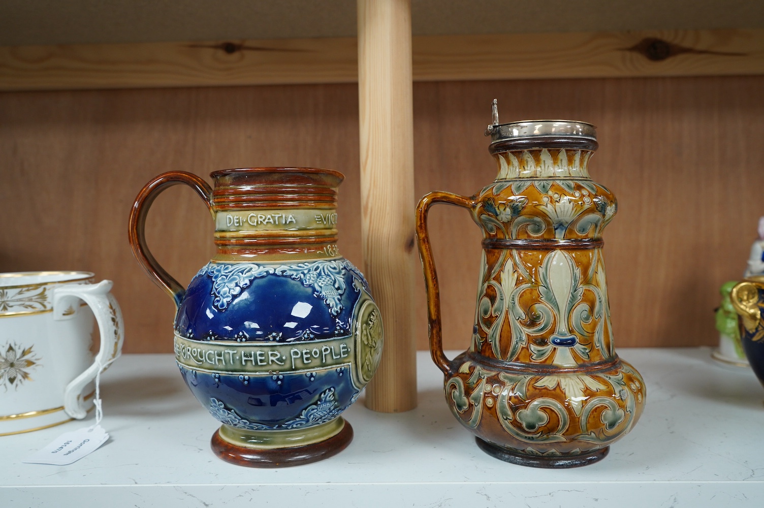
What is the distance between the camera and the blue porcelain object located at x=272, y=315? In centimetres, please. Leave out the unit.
47.5
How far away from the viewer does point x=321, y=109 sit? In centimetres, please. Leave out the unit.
75.5
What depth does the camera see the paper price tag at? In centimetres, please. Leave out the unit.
52.7
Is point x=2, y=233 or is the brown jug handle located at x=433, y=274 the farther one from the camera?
point x=2, y=233
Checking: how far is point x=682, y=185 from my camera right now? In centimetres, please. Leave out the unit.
76.1
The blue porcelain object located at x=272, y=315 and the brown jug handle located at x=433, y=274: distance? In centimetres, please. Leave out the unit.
12.8
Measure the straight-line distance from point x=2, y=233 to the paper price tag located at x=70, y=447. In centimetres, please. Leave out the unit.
33.5
